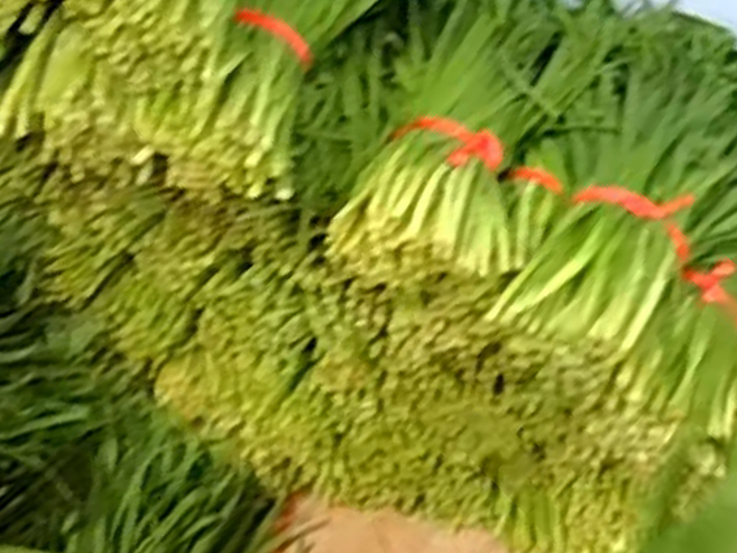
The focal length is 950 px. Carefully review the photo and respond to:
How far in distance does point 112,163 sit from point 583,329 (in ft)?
1.150

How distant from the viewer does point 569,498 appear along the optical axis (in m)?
0.865

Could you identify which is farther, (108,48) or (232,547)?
(232,547)

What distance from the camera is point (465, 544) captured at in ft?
2.997

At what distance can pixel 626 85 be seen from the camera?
77.3 centimetres

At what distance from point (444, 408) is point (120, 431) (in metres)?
0.291

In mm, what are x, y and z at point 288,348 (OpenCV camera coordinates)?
(-69, 63, 827)

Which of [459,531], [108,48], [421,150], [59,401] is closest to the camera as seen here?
[108,48]

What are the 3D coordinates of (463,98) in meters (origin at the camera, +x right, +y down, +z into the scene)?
(0.075, -0.140, 0.749)

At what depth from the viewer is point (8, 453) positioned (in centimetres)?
78.6

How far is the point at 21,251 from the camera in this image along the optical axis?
0.797m

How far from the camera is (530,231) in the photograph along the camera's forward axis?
692 millimetres

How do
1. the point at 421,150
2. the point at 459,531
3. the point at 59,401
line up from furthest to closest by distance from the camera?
the point at 459,531 → the point at 59,401 → the point at 421,150

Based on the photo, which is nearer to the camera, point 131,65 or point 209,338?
point 131,65

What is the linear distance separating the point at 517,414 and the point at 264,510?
0.261m

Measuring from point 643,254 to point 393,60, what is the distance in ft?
0.857

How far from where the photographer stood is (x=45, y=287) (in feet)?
2.686

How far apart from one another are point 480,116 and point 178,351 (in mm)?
338

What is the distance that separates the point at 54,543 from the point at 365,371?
0.981ft

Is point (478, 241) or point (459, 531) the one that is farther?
point (459, 531)

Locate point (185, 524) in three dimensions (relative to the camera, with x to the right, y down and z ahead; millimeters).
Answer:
(-157, 214, 826)

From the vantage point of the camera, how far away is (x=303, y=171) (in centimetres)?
71.2

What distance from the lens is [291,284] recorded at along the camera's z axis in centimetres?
79.0
